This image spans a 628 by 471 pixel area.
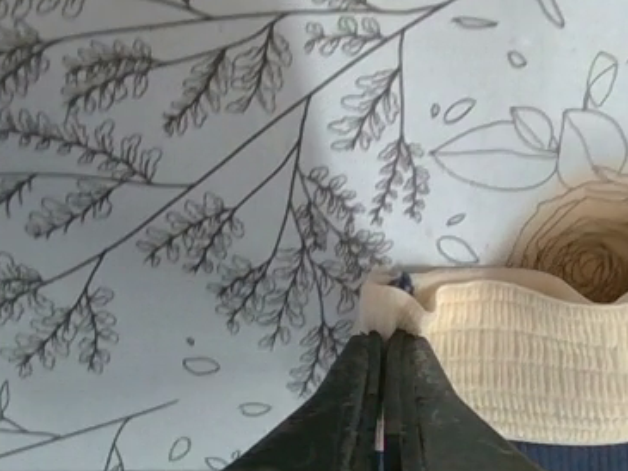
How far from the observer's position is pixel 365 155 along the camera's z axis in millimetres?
140

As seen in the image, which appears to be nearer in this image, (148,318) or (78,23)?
(78,23)

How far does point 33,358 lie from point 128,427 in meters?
0.023

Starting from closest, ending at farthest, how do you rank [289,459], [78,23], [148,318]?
[289,459]
[78,23]
[148,318]

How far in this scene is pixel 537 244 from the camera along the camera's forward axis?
15.0cm

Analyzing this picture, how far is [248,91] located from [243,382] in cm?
6.0

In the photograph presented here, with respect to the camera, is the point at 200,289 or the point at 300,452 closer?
the point at 300,452

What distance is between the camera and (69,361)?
5.87 inches

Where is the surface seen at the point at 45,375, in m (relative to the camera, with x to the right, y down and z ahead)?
(-0.052, 0.027, 0.150)

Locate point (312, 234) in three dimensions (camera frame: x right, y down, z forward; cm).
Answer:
(0.0, 0.0, 14.4)

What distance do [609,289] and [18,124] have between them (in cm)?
12.1

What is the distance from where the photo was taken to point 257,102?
0.134 meters

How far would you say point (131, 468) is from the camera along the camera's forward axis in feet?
0.524

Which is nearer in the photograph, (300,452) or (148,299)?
(300,452)

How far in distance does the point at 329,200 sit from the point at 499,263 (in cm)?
3.9

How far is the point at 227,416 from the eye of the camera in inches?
6.20

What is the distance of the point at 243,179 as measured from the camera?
13.9 cm

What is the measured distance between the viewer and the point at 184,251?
14.3cm

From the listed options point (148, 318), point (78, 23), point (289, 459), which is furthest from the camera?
point (148, 318)

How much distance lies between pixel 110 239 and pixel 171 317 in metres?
0.019

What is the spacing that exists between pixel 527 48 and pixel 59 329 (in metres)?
0.103

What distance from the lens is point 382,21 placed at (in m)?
0.131

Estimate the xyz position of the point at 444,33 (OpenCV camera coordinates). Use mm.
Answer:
(24, -36, 133)
